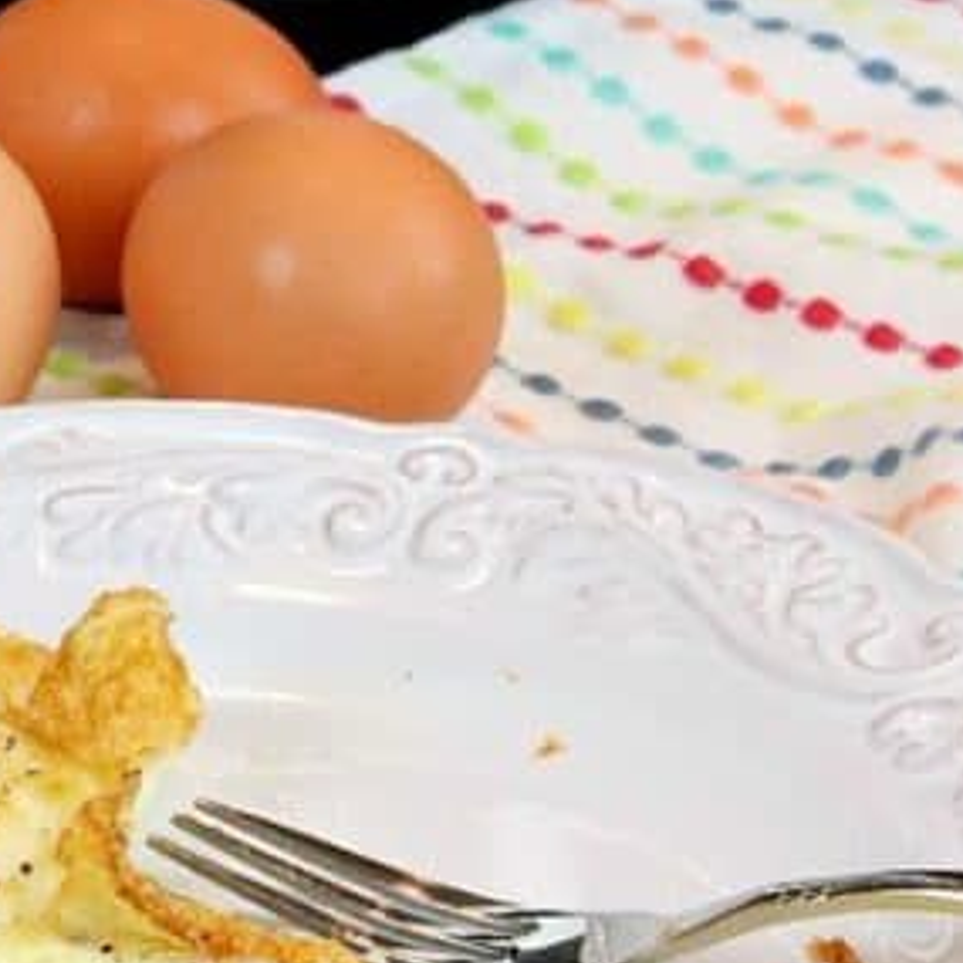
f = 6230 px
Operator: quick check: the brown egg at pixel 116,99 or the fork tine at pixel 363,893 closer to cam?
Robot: fork tine
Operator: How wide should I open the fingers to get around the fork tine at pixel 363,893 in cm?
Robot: 0.4
